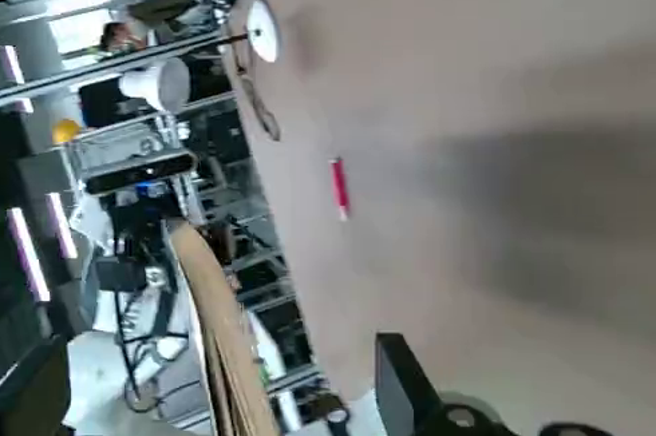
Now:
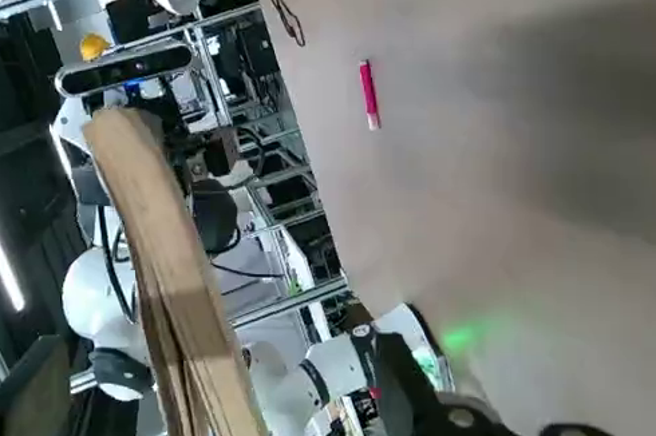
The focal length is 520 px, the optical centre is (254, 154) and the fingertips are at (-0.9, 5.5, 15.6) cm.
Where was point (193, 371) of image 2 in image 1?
[240, 413]
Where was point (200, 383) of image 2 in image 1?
[247, 426]
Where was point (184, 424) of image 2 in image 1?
out of view
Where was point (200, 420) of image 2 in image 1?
out of view
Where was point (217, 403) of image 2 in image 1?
out of view
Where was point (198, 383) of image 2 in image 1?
[246, 426]
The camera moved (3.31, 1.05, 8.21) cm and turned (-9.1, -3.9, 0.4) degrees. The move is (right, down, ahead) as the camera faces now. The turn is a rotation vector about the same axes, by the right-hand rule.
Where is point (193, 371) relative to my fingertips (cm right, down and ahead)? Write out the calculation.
In image 1: (240, 413)
Lens distortion: small
Corrected for the turn = (240, 413) rotated by (9.1, 3.9, -0.4) degrees = (277, 317)
Shift in x = 277 - 193 = 84 px
Pixels from centre = 277 - 254 = 23 px
Depth = (focal length · move right - pixels from centre · move ahead) / shift = (520 · 3.31 - 23 · 8.21) / 84 = (1721.2 - 188.83) / 84 = 1532.37 / 84 = 18.2 cm
Right of the camera = (x - centre x) · depth / focal length = (193 - 254) · 18.2 / 520 = -2.1 cm
Down from the camera = (y - centre y) · depth / focal length = (371 - 154) · 18.2 / 520 = 7.6 cm
Offset = (right, down, depth) - fingertips = (-2.1, 7.6, 18.2) - (-0.9, 5.5, 15.6) = (-1.2, 2.1, 2.6) cm
Between the fingers? no
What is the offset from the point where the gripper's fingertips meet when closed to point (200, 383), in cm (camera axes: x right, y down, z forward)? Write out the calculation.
In image 1: (247, 426)
Lens distortion: small
Corrected for the turn = (247, 426) rotated by (9.1, 3.9, -0.4) degrees = (283, 328)
Shift in x = 283 - 200 = 83 px
Pixels from centre = 283 - 254 = 29 px
Depth = (focal length · move right - pixels from centre · move ahead) / shift = (520 · 3.31 - 29 · 8.21) / 83 = (1721.2 - 238.09) / 83 = 1483.11 / 83 = 17.9 cm
Right of the camera = (x - centre x) · depth / focal length = (200 - 254) · 17.9 / 520 = -1.9 cm
Down from the camera = (y - centre y) · depth / focal length = (383 - 154) · 17.9 / 520 = 7.9 cm
Offset = (right, down, depth) - fingertips = (-1.9, 7.9, 17.9) - (-0.9, 5.5, 15.6) = (-1.0, 2.4, 2.3) cm
Between the fingers? no
